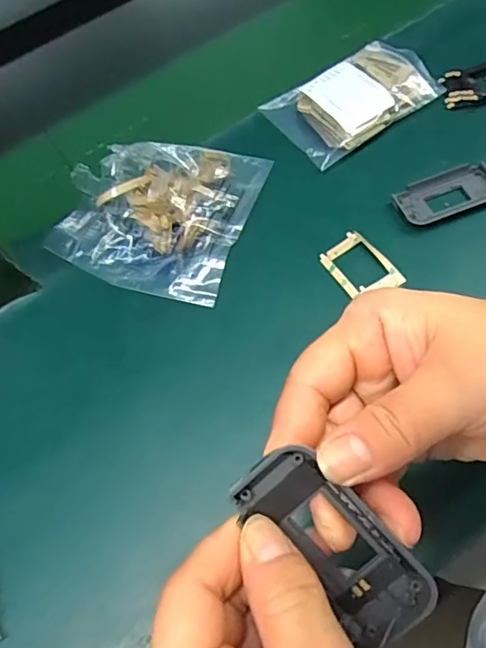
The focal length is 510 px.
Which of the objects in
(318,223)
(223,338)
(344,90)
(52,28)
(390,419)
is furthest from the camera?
(52,28)

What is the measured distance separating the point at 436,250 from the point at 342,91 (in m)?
0.165

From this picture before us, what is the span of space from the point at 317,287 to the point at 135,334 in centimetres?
13.4

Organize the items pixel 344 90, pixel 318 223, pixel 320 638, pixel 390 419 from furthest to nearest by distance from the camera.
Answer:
pixel 344 90
pixel 318 223
pixel 390 419
pixel 320 638

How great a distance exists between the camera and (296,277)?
37.1 centimetres

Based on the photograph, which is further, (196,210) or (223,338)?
(196,210)

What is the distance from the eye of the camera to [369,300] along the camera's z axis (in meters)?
0.198

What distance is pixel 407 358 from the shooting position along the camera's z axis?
18.6cm

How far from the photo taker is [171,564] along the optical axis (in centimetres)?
29.2

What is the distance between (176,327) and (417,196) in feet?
0.678

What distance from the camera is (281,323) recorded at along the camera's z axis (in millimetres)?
356

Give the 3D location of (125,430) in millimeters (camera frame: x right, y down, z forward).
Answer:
(-75, 68, 325)

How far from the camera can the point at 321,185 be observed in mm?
399

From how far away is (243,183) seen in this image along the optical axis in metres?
0.412

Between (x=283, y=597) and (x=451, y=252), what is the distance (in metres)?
0.283

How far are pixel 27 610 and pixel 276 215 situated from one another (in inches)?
12.08

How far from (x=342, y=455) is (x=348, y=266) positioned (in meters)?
0.218

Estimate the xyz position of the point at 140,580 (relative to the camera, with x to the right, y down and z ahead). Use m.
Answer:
(-0.059, 0.147, 0.291)

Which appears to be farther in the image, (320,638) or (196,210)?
(196,210)

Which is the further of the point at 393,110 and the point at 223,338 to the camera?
the point at 393,110

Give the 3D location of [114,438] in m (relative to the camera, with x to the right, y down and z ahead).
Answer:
(-0.082, 0.073, 0.324)

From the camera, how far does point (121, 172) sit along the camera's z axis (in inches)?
15.99

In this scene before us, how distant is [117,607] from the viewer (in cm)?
28.6
